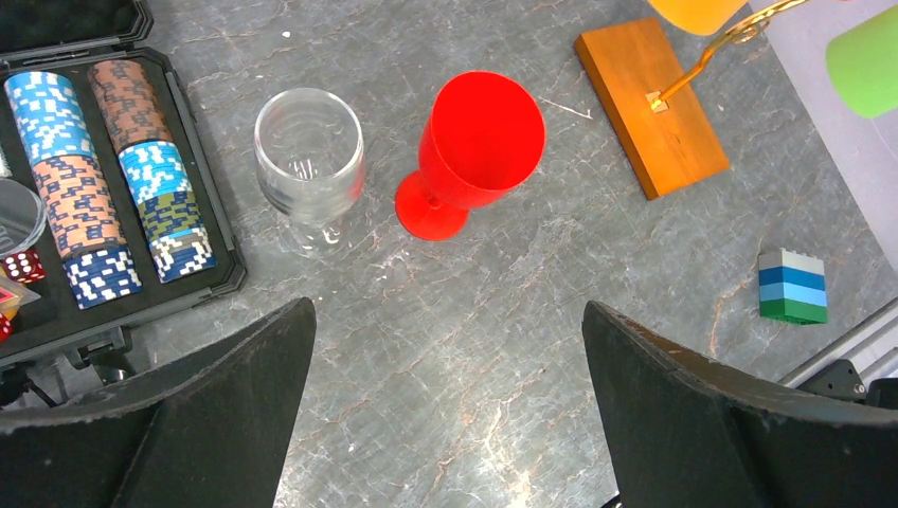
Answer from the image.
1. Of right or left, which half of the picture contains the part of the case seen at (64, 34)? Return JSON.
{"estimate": "left"}
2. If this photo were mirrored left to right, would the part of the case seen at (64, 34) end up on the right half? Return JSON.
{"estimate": "yes"}
